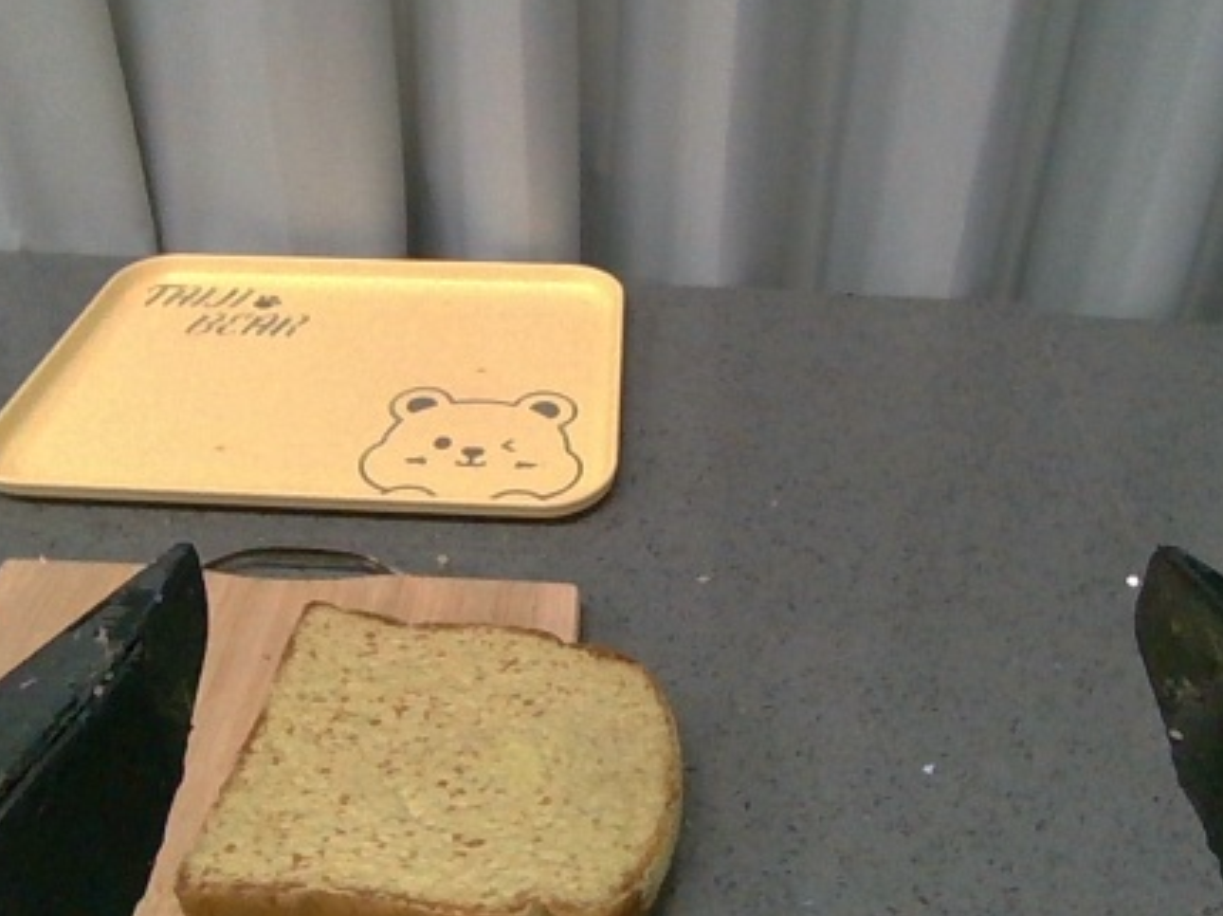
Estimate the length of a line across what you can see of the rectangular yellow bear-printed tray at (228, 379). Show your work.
Physical size ≈ 31.4 cm
Edge pixels: (32, 373), (617, 393)
Size in pixels = √((617 - 32)² + (393 - 373)²) = 585 px
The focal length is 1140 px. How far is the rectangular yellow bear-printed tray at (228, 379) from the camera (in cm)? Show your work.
Depth = focal length · physical size / size in pixels = 1140 · 31.4 / 585 = 61.2 cm
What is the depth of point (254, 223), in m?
0.72
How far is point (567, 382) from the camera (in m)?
0.61
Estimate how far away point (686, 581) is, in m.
0.48
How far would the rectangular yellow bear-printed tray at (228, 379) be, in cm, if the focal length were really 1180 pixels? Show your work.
Depth = focal length · physical size / size in pixels = 1180 · 31.4 / 585 = 63.3 cm
